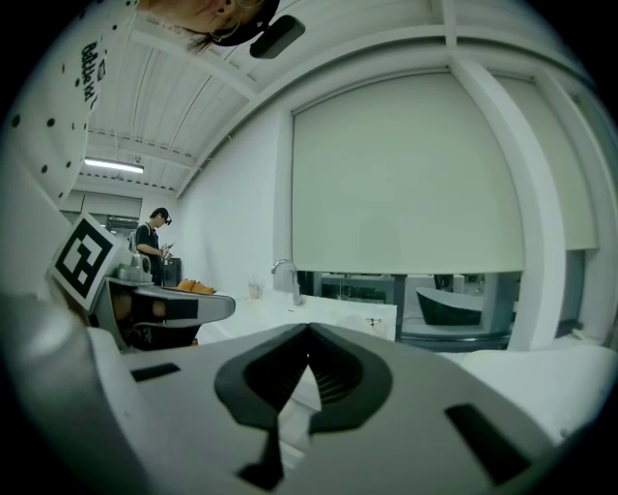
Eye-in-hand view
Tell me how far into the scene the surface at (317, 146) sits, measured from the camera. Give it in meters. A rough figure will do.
That's 1.03m.

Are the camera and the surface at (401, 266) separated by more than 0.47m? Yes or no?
Yes

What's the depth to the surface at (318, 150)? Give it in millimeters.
The depth is 1019mm.

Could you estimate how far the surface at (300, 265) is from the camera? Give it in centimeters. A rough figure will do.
Estimated at 107cm.

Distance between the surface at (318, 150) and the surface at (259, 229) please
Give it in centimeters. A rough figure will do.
They're about 78cm apart.

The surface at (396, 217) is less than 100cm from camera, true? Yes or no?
Yes

